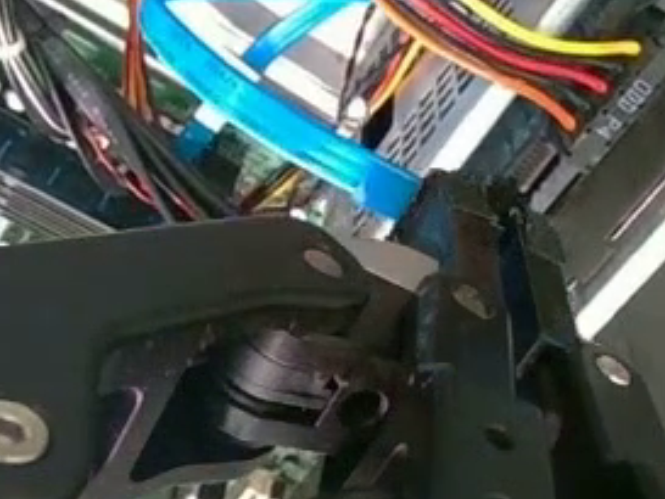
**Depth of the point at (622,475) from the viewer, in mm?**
98 mm

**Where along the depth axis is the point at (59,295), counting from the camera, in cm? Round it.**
9 cm

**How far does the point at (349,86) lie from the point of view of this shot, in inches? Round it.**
11 in

